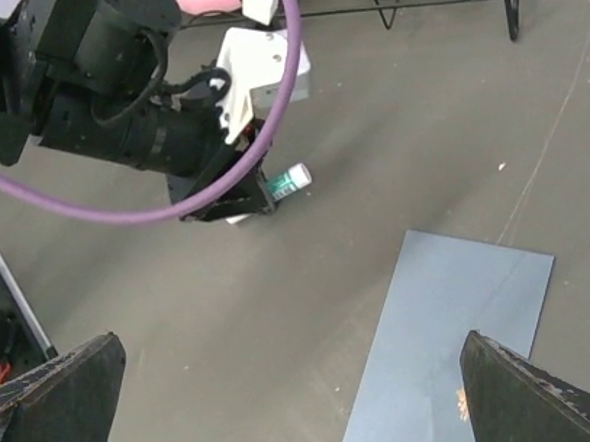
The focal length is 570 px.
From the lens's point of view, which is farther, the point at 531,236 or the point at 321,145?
the point at 321,145

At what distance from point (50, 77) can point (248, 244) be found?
22.9 centimetres

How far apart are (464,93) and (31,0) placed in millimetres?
320

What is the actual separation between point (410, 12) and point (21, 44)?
1.092ft

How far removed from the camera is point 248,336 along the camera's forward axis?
475mm

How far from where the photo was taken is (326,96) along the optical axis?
52.8 centimetres

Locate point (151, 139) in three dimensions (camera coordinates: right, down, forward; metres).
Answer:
(-0.094, -0.053, 0.379)

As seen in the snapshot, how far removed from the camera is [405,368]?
410 millimetres

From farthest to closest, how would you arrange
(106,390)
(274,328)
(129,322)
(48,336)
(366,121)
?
1. (48,336)
2. (129,322)
3. (366,121)
4. (274,328)
5. (106,390)

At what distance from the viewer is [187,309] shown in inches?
20.12

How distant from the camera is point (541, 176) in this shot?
0.42 m

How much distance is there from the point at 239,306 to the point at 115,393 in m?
0.35

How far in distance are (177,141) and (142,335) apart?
0.22 meters

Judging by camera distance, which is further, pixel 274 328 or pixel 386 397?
pixel 274 328

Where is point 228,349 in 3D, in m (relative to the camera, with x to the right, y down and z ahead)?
(-0.057, 0.110, 0.478)

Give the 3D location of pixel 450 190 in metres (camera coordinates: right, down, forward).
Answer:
(0.122, -0.023, 0.446)

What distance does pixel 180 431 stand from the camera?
471 millimetres

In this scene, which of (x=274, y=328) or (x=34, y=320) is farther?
(x=34, y=320)

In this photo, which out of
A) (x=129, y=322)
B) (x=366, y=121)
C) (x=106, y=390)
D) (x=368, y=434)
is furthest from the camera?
(x=129, y=322)

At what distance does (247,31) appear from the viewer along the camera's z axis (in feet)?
1.21

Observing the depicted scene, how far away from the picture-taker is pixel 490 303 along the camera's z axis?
1.316ft

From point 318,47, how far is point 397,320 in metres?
0.28

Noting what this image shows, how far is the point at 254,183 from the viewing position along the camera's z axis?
448 mm
